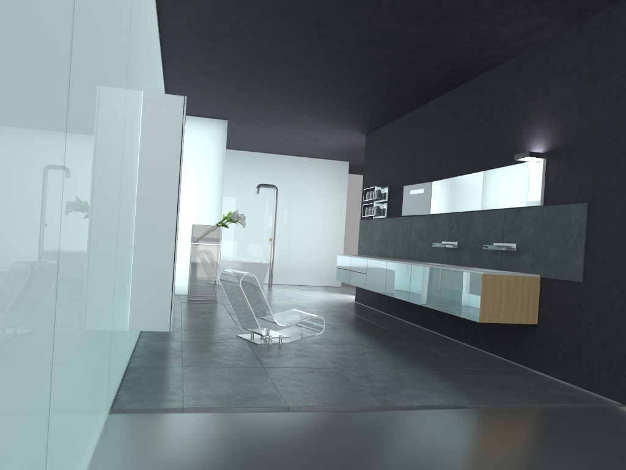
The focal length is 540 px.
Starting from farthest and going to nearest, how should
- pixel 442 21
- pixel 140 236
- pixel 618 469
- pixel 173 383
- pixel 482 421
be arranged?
pixel 442 21 → pixel 140 236 → pixel 173 383 → pixel 482 421 → pixel 618 469

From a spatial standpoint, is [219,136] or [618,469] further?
[219,136]

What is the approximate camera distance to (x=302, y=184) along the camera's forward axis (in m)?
15.9

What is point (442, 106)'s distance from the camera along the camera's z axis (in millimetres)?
8719

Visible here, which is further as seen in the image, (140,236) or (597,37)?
(597,37)

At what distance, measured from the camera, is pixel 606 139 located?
5276 mm

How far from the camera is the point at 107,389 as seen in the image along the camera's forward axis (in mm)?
3650

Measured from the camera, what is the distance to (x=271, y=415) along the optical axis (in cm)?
402

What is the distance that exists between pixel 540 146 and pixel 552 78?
2.51ft

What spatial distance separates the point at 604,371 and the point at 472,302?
1461mm

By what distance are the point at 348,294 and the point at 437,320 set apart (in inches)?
231

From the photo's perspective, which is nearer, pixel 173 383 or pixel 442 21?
pixel 173 383

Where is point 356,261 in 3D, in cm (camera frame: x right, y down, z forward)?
(80, 28, 1012)

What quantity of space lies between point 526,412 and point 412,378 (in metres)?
1.16

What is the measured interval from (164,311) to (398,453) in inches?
104

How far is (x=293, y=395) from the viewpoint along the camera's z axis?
14.8 ft

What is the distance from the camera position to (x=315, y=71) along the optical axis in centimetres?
797

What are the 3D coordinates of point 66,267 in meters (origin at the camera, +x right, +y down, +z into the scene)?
(-0.93, 0.08, 2.05)

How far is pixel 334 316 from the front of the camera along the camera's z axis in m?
9.59

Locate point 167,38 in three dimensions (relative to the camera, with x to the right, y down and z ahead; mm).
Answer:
(-1885, -2686, 7008)

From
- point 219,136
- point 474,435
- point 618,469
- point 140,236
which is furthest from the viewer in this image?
point 219,136

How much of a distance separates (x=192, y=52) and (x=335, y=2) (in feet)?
8.75

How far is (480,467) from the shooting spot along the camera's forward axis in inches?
130
